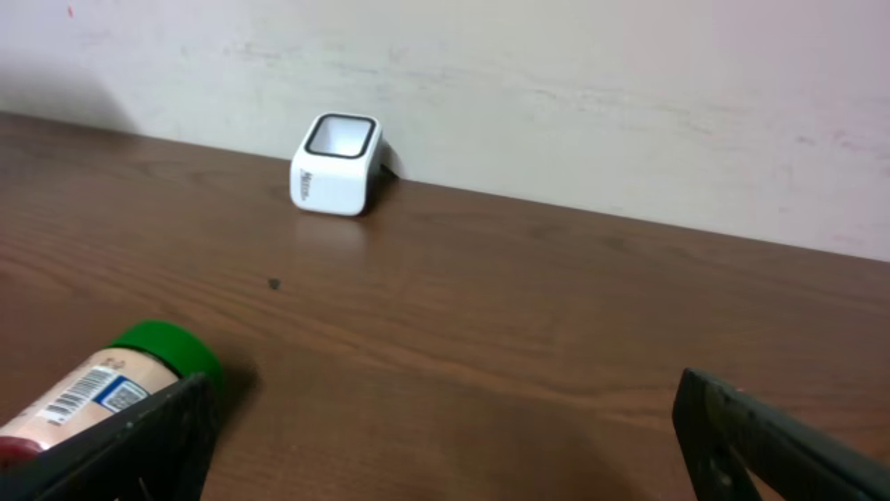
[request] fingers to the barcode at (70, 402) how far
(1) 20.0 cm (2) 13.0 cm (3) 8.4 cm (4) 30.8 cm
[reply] 1
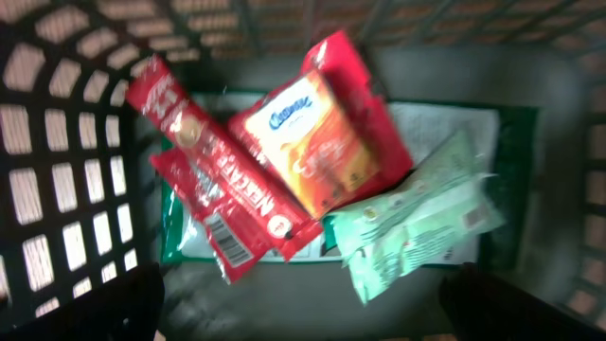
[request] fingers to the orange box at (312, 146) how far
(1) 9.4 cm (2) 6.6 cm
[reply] 1
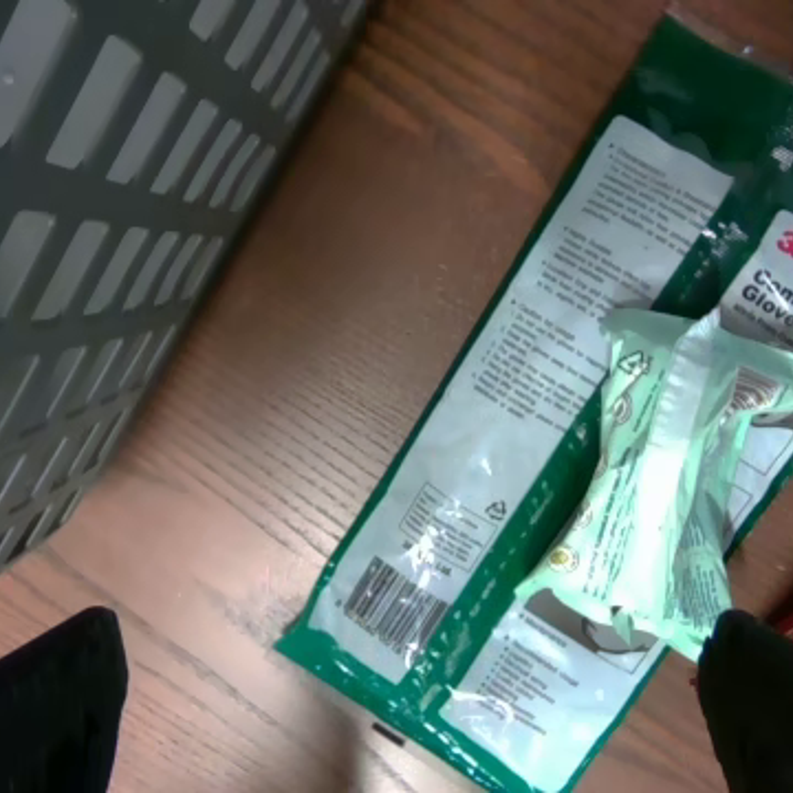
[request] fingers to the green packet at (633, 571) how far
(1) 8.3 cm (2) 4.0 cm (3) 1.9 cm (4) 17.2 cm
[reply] 4
